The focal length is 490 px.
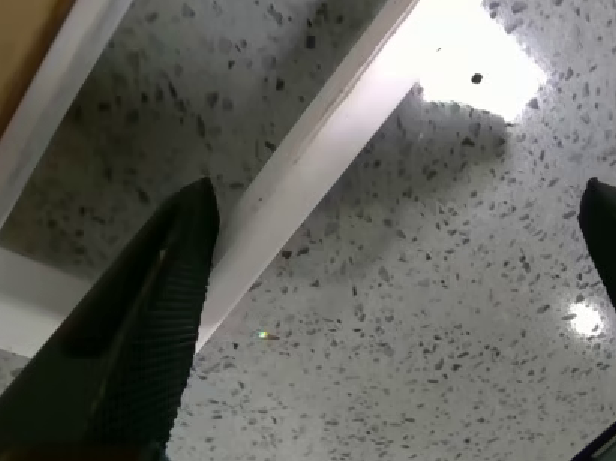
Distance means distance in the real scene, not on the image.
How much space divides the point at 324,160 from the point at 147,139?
5.6 centimetres

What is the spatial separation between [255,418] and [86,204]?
3.86 inches

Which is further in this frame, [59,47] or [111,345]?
[59,47]

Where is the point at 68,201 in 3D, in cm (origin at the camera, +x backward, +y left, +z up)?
(-14.1, 6.6, 0.8)

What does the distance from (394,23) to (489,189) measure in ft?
0.237

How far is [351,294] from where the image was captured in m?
0.162

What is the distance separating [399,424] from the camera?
19.2cm

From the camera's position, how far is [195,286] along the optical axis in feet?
0.329

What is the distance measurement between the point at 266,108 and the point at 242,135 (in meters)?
0.010

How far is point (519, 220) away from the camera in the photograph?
152mm

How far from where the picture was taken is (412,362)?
0.583ft

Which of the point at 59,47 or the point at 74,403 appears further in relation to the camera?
the point at 59,47

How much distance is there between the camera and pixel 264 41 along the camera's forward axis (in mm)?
124

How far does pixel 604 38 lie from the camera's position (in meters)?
0.126

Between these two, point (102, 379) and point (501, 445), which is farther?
point (501, 445)

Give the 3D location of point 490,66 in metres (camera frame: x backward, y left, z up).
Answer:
(-0.129, -0.051, 0.046)

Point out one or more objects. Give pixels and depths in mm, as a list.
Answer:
- white handle bar (327, 130): 100 mm

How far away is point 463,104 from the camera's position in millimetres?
134
